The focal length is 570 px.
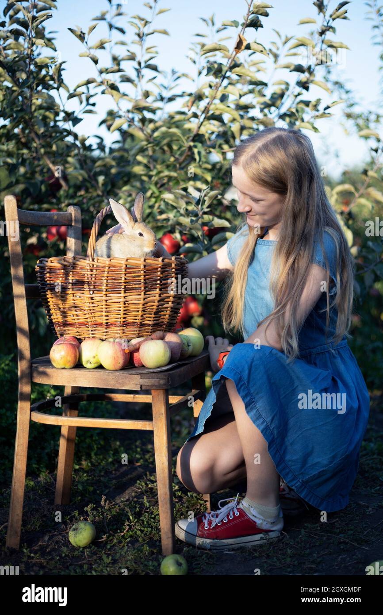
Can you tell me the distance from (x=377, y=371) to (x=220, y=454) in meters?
2.34

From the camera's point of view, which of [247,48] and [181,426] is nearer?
[247,48]

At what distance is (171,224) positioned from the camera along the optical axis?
309 cm

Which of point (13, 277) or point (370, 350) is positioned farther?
point (370, 350)

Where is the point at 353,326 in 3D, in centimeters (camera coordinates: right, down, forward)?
(132, 15, 469)

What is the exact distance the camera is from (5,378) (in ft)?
10.3

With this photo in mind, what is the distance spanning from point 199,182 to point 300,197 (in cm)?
116

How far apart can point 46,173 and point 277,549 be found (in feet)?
8.81

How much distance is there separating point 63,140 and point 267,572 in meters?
2.64

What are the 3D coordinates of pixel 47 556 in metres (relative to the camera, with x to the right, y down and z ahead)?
(-0.50, 0.88, 2.02)

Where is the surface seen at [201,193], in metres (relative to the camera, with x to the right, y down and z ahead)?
(0.05, -0.59, 3.00)

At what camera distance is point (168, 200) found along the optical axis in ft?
9.89

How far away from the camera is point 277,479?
2045mm

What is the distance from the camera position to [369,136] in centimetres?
334

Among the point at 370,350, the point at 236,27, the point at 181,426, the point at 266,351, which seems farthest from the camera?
the point at 370,350

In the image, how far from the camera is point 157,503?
2.51 metres

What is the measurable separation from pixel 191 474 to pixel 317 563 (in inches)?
21.3

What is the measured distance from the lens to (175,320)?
7.04ft

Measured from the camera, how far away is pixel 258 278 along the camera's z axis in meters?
2.33

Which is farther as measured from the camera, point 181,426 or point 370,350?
point 370,350

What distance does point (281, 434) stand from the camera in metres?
2.01

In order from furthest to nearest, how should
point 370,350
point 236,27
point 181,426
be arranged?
point 370,350, point 181,426, point 236,27

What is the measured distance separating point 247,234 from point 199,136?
1161 mm
